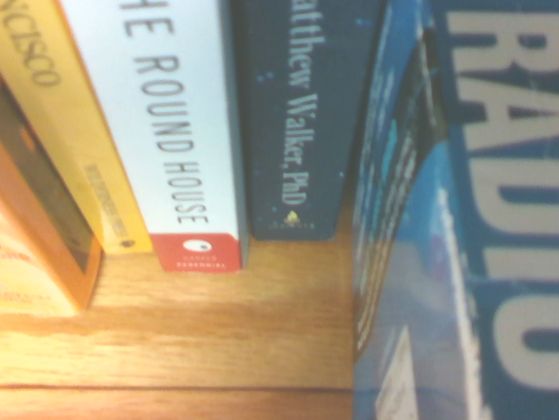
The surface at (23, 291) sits 14.9 cm from the camera.
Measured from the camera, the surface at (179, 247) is 15.9 cm away.
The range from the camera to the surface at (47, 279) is 14.2 cm.
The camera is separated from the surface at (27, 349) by 15.9 cm.
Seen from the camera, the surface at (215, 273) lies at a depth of 17.4 cm.
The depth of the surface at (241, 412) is 16.0 cm.
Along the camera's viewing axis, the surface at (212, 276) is 17.4 cm out.
